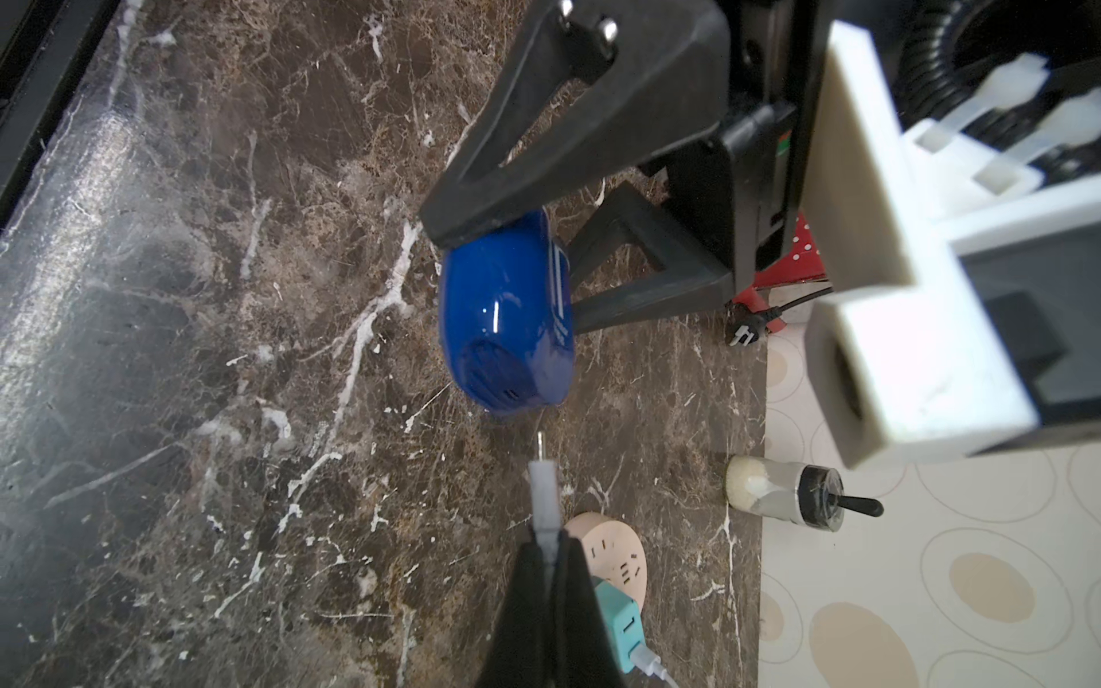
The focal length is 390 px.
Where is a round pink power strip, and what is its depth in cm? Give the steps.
Location: (609, 540)
Endpoints: (590, 512), (643, 606)
Apparent span = √((643 - 590)² + (606 - 512)²) = 108 px
Actual span ≈ 9.4 cm
Depth = focal length × actual span / apparent span = 390 × 9.4 / 108 = 33.9 cm
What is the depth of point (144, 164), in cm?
19.8
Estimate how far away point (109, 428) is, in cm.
18.3
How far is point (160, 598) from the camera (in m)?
0.187
